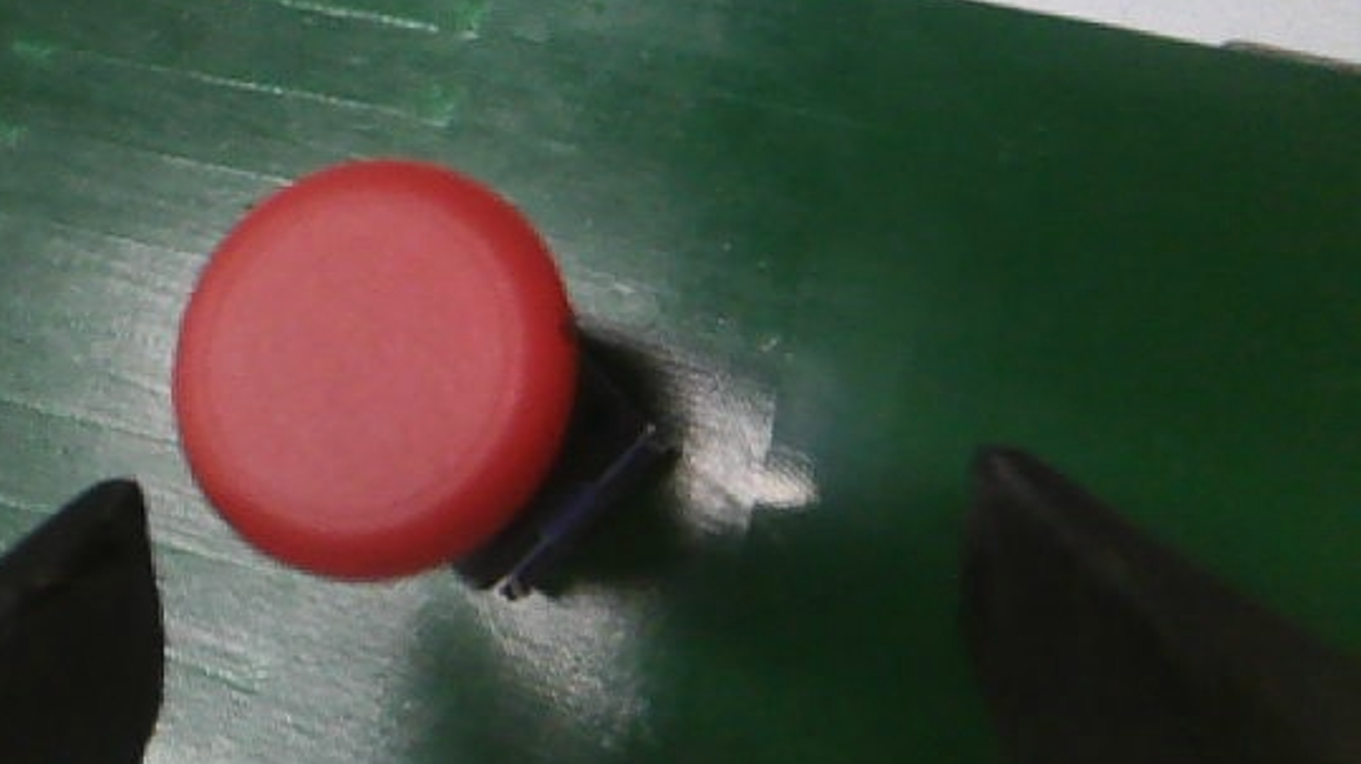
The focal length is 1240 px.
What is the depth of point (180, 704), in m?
0.178
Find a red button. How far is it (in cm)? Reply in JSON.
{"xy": [379, 359], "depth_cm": 11.2}
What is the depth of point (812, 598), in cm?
16.9
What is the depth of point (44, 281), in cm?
19.8
